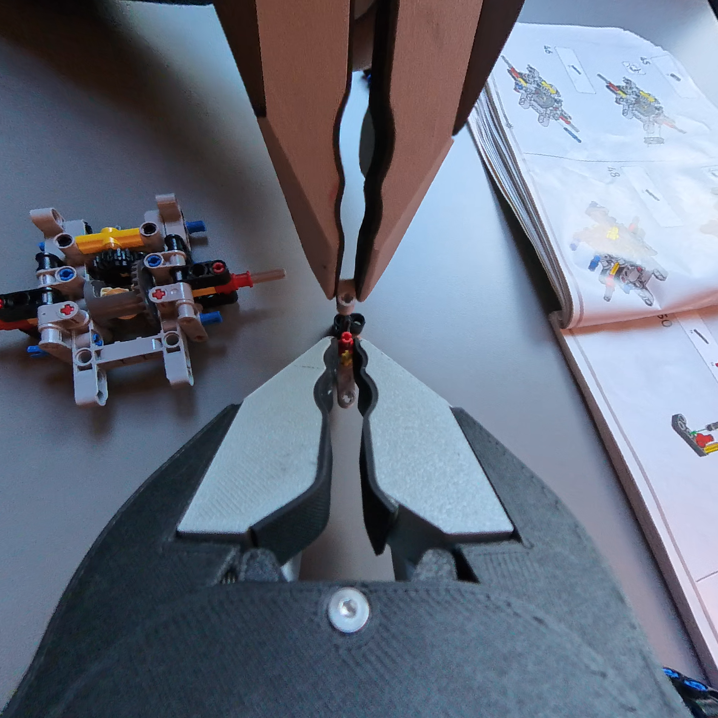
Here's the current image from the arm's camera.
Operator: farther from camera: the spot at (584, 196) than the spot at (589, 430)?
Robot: yes
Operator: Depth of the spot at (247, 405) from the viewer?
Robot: roughly 3.7 in
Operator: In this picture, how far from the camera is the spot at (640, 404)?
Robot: roughly 7.3 in
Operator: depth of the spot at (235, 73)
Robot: roughly 8.7 in
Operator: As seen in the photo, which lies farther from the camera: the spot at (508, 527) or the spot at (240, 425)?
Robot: the spot at (240, 425)
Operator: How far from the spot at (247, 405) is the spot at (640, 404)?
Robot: roughly 7.9 in
